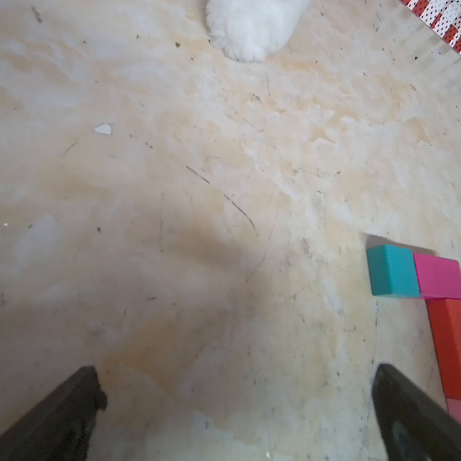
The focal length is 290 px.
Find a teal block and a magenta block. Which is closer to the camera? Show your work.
Teal block: pixel (392, 268), depth ≈ 18.2 cm
Magenta block: pixel (437, 271), depth ≈ 20.7 cm
Comparison: 18.2 < 20.7
Closer: teal block
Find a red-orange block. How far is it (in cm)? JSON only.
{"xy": [460, 367], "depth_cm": 19.0}
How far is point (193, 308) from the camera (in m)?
0.129
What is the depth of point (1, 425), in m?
0.089
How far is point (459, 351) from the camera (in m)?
0.193
